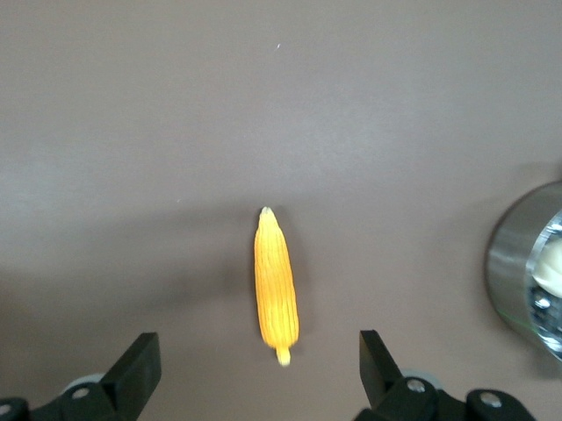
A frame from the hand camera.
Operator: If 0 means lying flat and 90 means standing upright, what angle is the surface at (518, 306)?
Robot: 83 degrees
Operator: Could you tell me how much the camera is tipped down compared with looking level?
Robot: 83 degrees
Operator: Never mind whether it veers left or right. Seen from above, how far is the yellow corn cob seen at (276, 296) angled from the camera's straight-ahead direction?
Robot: 4 degrees
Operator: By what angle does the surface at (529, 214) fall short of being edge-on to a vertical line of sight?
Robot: 9 degrees
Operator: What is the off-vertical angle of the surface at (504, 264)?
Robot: 8 degrees
